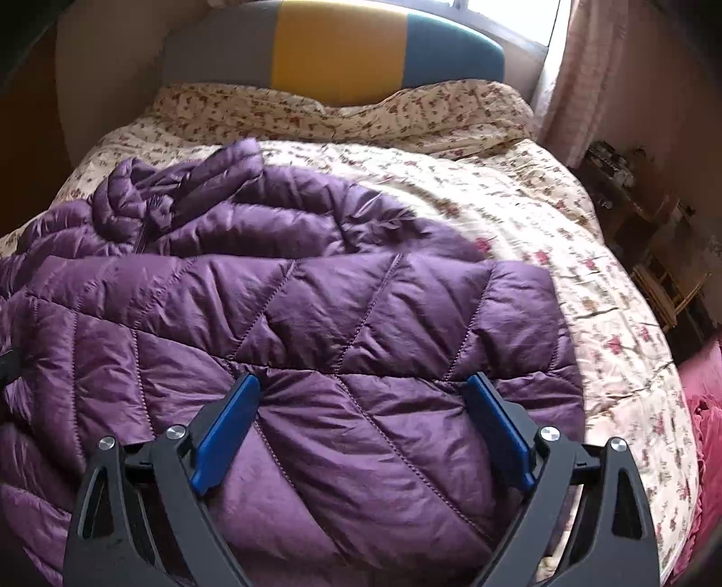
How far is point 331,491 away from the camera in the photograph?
7.8cm

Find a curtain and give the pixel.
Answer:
(582,81)

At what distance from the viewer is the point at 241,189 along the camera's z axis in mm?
173

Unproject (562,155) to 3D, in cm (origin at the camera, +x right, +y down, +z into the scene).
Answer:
(87.2, -63.3, 83.4)

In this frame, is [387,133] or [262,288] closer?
[262,288]

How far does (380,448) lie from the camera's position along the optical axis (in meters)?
0.089

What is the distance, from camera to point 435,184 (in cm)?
40.4

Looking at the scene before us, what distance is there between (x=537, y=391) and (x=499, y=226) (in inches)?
7.53

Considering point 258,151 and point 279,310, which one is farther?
point 258,151

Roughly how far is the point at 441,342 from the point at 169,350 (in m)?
0.122

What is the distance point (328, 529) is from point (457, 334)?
9.5 centimetres

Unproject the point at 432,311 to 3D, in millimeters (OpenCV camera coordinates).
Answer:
(32, 4, 120)

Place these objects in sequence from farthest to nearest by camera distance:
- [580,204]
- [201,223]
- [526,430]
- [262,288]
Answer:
[580,204], [201,223], [262,288], [526,430]

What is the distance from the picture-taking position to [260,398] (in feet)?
0.342

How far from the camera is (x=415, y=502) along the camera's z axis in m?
0.075

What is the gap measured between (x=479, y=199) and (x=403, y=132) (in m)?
0.569

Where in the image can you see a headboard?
(334,45)

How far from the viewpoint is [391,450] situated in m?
0.089

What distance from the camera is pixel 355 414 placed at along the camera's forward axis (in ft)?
0.320
